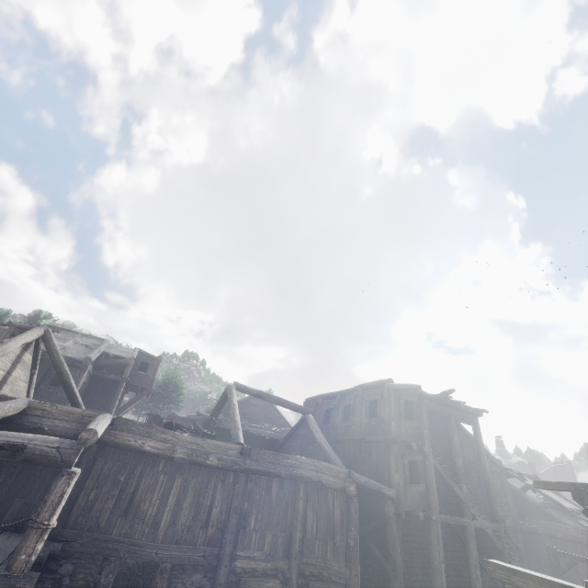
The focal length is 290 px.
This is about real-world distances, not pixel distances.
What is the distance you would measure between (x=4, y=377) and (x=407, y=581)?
19.9 meters

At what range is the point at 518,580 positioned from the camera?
376 cm

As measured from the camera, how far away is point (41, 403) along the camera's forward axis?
8.80 metres

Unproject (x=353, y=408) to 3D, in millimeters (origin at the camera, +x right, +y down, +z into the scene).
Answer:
(3537, 6827, 17547)

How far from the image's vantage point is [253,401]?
30234mm

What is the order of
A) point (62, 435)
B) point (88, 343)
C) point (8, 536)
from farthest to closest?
point (88, 343), point (62, 435), point (8, 536)

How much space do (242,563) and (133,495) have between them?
157 inches

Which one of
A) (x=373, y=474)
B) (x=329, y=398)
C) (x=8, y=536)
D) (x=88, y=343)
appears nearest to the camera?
(x=8, y=536)

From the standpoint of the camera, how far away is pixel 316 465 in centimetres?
1164

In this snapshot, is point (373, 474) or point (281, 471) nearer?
point (281, 471)

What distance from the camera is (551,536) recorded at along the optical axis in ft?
62.4

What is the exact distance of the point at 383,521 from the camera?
13.0 metres

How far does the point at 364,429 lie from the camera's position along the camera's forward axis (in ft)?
52.9

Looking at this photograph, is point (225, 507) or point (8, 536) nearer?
point (8, 536)

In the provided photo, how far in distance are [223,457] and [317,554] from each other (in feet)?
15.5

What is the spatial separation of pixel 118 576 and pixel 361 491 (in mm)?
10458

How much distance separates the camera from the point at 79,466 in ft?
27.8

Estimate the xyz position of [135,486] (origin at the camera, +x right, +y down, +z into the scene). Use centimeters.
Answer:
(-481, 584, 891)

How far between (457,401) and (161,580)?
15096 millimetres

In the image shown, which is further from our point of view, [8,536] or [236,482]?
[236,482]

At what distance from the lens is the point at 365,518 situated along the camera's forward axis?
16469mm

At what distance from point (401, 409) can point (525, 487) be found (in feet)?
65.1

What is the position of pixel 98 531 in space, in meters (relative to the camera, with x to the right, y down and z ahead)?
(-5.39, 6.55, 8.11)
